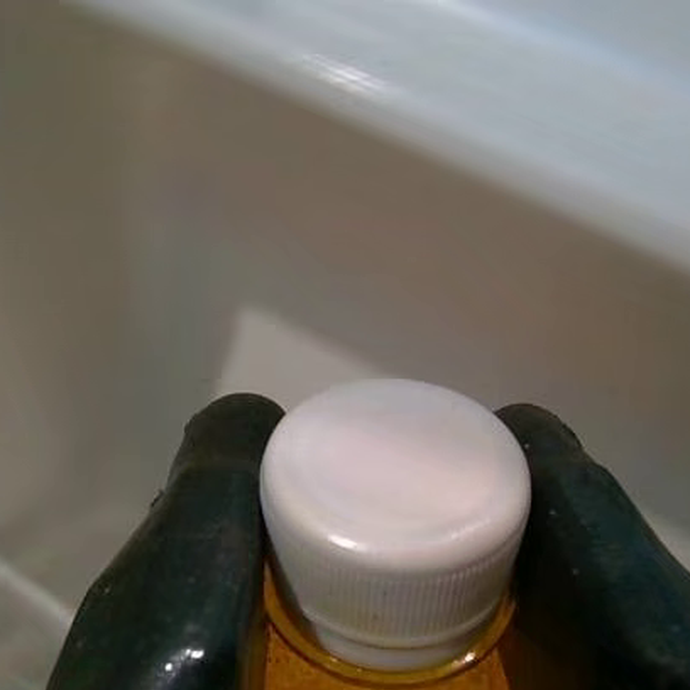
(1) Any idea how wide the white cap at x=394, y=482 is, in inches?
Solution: About 1.0 in
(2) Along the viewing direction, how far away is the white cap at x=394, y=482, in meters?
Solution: About 0.069 m
